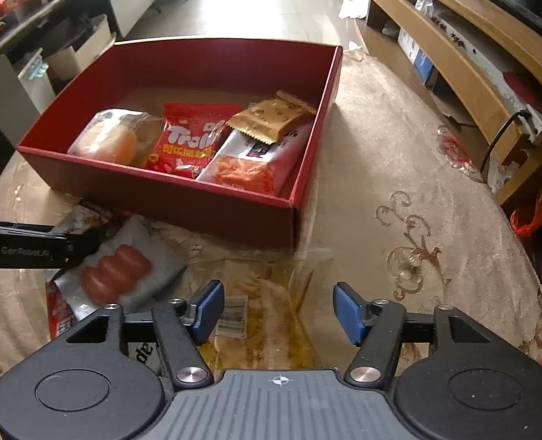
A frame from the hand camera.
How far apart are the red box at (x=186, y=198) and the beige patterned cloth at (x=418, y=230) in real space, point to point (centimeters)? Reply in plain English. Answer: Around 17.0 cm.
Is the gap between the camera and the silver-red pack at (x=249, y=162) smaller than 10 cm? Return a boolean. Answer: false
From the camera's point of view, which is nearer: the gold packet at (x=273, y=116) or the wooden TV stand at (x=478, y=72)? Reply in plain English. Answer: I'd say the gold packet.
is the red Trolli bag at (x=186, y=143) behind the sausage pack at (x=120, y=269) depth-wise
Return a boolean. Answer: true
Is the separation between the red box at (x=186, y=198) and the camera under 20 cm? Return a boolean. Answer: true
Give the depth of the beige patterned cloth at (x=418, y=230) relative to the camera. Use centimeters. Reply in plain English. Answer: Maybe 20.8 cm.
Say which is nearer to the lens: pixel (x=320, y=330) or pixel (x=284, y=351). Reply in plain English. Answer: Pixel (x=284, y=351) is closest.
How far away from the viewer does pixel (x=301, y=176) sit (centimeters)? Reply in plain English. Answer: 15.6 cm or so.
